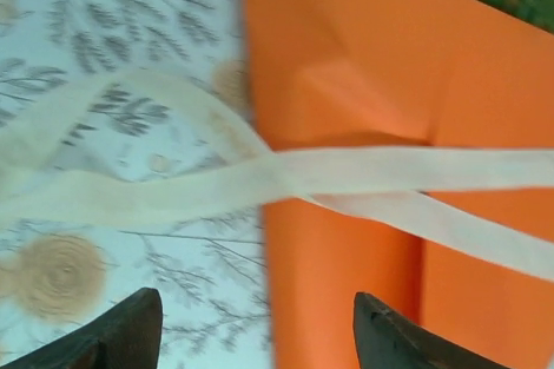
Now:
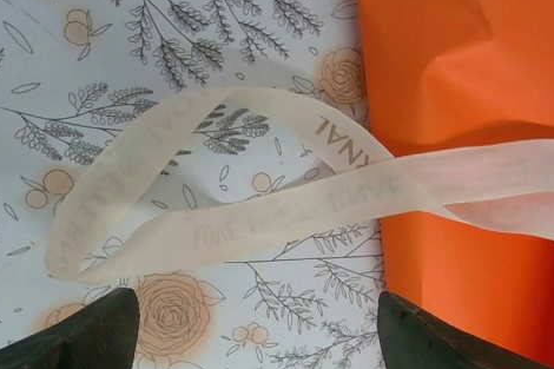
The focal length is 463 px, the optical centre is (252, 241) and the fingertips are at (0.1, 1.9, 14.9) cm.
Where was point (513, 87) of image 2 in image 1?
[368, 100]
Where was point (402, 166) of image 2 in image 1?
[281, 160]
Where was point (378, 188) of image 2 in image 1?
[262, 177]
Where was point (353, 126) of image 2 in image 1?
[240, 123]
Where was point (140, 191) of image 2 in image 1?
[47, 156]
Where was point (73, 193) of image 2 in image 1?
out of view
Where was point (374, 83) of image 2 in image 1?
[258, 88]
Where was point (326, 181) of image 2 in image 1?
[218, 171]
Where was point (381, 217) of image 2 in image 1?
[264, 203]
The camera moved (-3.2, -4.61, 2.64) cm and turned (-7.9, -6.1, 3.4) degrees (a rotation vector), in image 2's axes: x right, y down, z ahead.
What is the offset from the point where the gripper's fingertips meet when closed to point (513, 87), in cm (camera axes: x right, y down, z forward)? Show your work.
Same point in image 1: (368, 100)
Lens distortion: small
Without the rotation = (368, 100) rotated by (7.9, 6.1, -3.4) degrees = (419, 11)
Shift in x = 419 - 513 = -94 px
Pixels from centre = 419 - 252 = 167 px
Depth = (focal length × move right - pixels from centre × move ahead) / shift = (463 × (-3.2) - 167 × 2.64) / (-94) = (-1481.6 - 440.88) / (-94) = -1922.48 / (-94) = 20.5 cm
Right of the camera = (x - centre x) × depth / focal length = (513 - 252) × 20.5 / 463 = 11.6 cm
Down from the camera = (y - centre y) × depth / focal length = (87 - 241) × 20.5 / 463 = -6.8 cm
From the fingertips = (right, down, depth) - fingertips = (11.6, -6.8, 20.5) - (0.1, 1.9, 14.9) = (11.5, -8.7, 5.6) cm
Between the fingers? no
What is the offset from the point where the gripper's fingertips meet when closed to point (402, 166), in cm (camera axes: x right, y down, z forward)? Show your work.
Same point in image 1: (281, 160)
Lens distortion: small
Without the rotation = (281, 160) rotated by (7.9, 6.1, -3.4) degrees = (326, 87)
Shift in y = 87 - 166 = -79 px
Pixels from centre = 87 - 241 = -154 px
Depth = (focal length × move down - pixels from centre × move ahead) / shift = (463 × (-4.61) - (-154) × 2.64) / (-79) = (-2134.43 - (-406.56)) / (-79) = -1727.87 / (-79) = 21.9 cm
Right of the camera = (x - centre x) × depth / focal length = (402 - 252) × 21.9 / 463 = 7.1 cm
Down from the camera = (y - centre y) × depth / focal length = (166 - 241) × 21.9 / 463 = -3.5 cm
From the fingertips = (right, down, depth) - fingertips = (7.1, -3.5, 21.9) - (0.1, 1.9, 14.9) = (7.0, -5.4, 7.0) cm
Between the fingers? no
